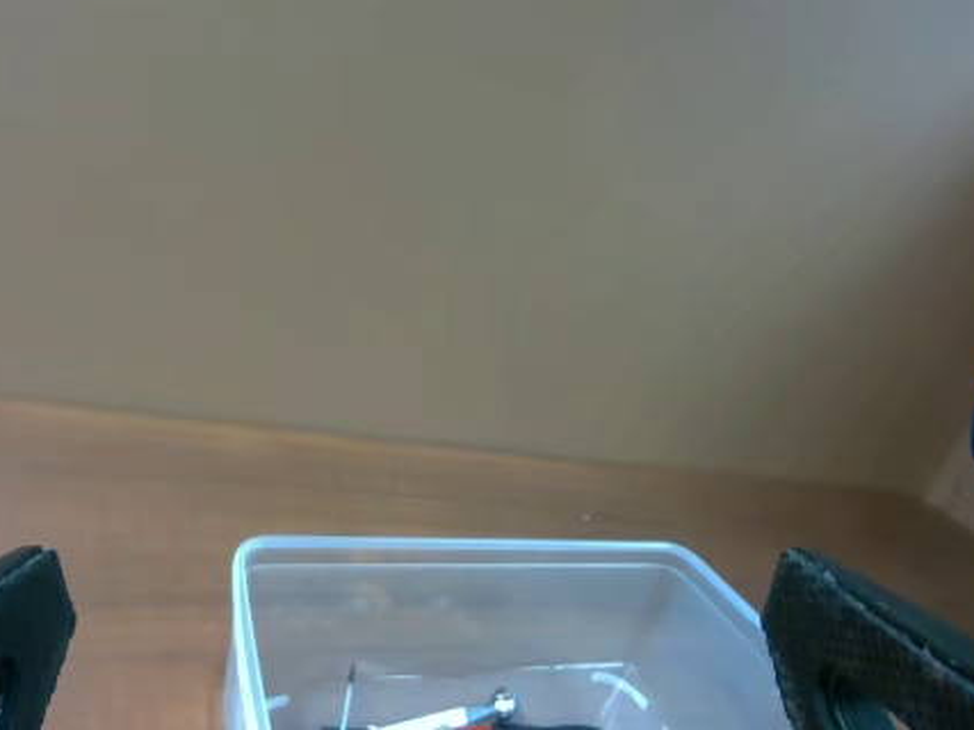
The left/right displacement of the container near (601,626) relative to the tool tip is 4.7 in to the right.
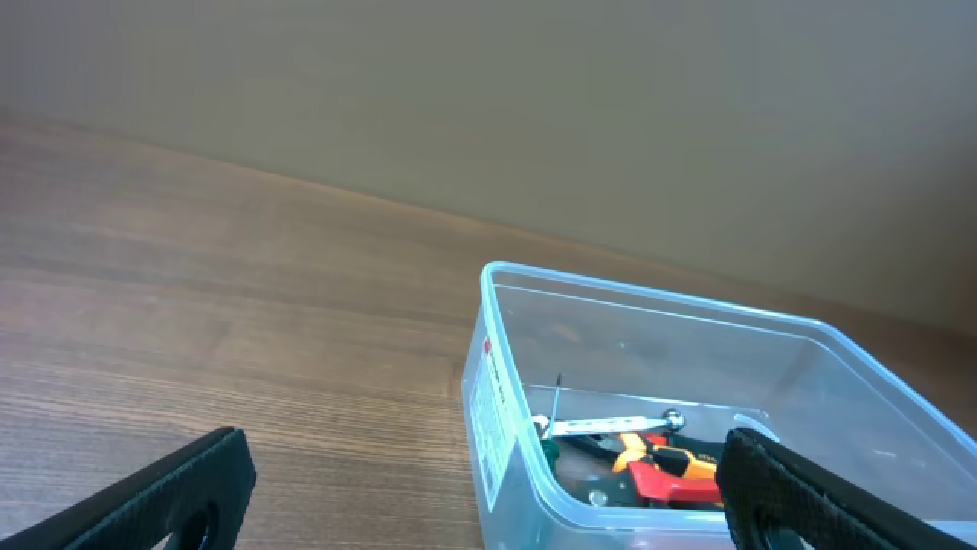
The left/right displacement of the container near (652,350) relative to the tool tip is 5.0 in to the right.
